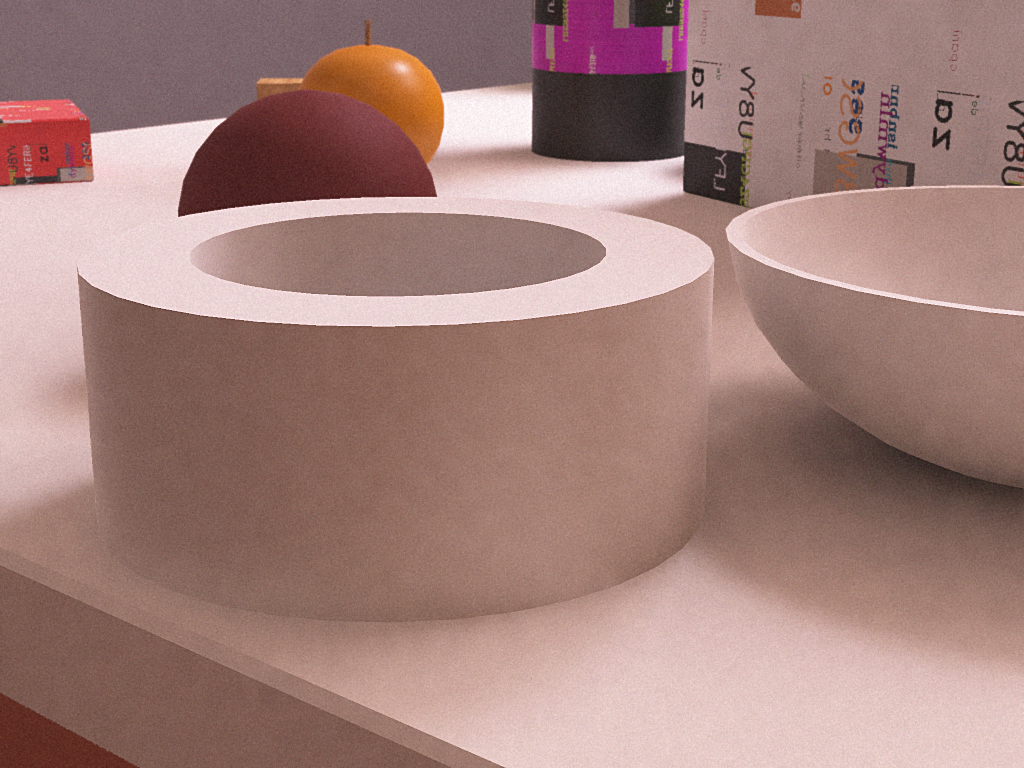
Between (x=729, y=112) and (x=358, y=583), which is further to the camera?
(x=729, y=112)

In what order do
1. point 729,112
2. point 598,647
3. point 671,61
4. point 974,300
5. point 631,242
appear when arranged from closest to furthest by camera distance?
point 598,647 < point 631,242 < point 974,300 < point 729,112 < point 671,61

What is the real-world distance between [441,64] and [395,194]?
4.16 meters

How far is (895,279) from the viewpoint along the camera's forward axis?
0.38 m

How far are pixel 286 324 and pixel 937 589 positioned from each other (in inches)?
4.54

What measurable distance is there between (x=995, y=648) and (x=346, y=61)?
44.5 cm

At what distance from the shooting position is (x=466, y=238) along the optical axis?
32.4cm

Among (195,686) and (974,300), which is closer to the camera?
(195,686)

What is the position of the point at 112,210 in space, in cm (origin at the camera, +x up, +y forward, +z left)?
(6.6, 59.8, 15.2)

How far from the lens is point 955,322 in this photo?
10.44 inches

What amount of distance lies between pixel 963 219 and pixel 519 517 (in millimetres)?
186

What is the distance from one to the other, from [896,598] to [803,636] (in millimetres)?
23

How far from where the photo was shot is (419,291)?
329 millimetres

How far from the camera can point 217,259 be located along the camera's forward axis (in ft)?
0.99

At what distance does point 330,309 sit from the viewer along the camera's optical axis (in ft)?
0.80

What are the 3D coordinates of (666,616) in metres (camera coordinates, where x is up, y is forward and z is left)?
(-0.037, 0.249, -0.025)

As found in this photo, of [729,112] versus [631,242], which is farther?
[729,112]

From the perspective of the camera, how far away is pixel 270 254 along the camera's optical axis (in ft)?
1.03

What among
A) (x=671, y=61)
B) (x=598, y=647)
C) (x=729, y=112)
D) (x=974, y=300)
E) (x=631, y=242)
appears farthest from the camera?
(x=671, y=61)

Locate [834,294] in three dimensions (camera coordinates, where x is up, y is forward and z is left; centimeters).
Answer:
(1.6, 28.1, -5.8)

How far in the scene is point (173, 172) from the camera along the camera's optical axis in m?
0.69

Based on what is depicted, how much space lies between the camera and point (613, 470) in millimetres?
254

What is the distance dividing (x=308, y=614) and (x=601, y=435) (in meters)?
0.05
